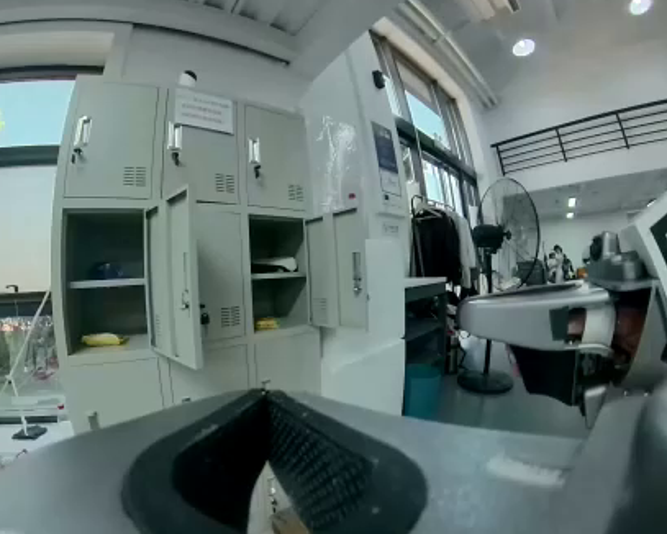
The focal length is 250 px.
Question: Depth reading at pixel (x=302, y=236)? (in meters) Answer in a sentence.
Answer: The depth is 1.05 metres.

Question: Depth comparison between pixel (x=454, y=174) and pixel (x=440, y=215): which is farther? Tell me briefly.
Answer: pixel (x=454, y=174)

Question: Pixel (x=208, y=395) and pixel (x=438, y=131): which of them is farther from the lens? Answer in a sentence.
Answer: Pixel (x=438, y=131) is further.

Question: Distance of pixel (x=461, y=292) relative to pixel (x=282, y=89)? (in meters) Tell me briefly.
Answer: Approximately 2.68 metres.

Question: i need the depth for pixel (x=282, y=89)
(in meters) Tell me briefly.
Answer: About 1.46 metres.

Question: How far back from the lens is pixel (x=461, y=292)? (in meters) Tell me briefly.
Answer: Approximately 2.83 metres.

